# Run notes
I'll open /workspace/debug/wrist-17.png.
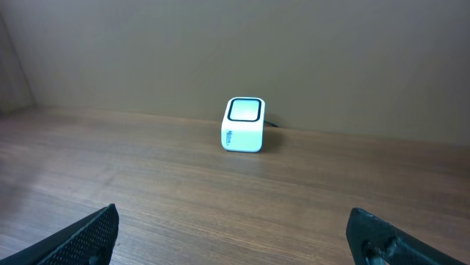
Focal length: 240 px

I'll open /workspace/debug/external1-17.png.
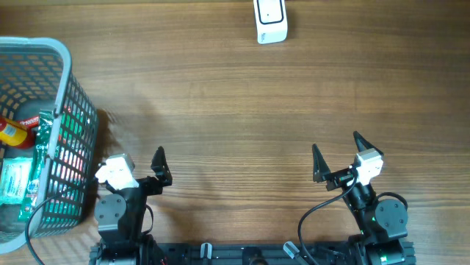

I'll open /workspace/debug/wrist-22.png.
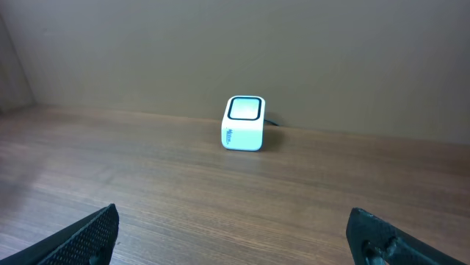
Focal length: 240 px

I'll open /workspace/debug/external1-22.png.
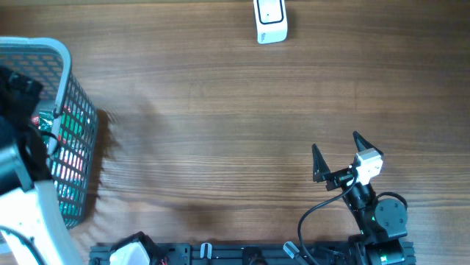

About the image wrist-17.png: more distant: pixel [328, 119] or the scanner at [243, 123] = Pixel [328, 119]
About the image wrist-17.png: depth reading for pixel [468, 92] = 48.3 centimetres
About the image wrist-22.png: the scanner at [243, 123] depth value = 51.2 centimetres
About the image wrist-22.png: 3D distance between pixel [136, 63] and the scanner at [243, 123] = 40.2 centimetres
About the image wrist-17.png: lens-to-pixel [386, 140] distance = 56.1 centimetres
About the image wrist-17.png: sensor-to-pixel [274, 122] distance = 64.4 centimetres
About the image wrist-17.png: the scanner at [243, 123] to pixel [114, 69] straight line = 47.7 centimetres
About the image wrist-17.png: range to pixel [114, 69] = 73.1 centimetres
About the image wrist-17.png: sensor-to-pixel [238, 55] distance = 59.5 centimetres
